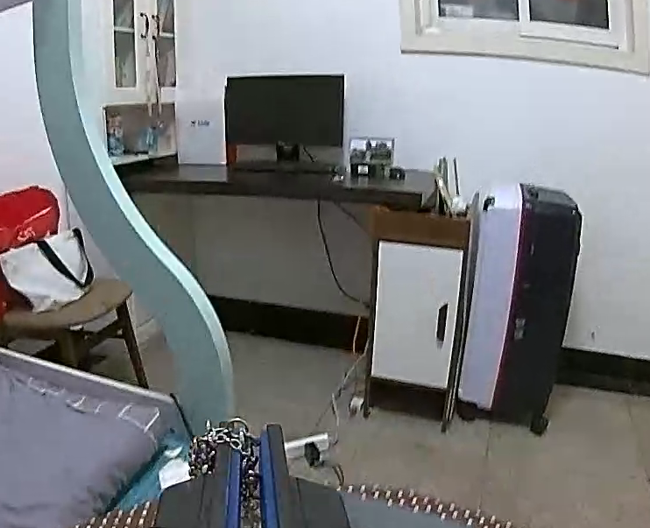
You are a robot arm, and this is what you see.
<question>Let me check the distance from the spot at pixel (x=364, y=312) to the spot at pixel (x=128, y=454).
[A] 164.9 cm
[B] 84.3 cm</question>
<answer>A</answer>
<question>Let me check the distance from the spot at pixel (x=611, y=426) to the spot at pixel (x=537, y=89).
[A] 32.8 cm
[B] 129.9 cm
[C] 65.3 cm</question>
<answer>B</answer>
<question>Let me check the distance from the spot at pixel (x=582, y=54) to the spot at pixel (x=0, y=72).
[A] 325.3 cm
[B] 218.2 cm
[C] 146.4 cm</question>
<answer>B</answer>
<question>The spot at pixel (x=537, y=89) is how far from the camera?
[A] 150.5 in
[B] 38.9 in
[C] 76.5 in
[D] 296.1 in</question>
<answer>C</answer>
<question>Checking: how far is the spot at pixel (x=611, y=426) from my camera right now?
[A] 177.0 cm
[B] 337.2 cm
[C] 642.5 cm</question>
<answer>A</answer>
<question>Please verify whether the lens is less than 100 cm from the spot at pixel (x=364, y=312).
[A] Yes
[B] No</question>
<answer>B</answer>
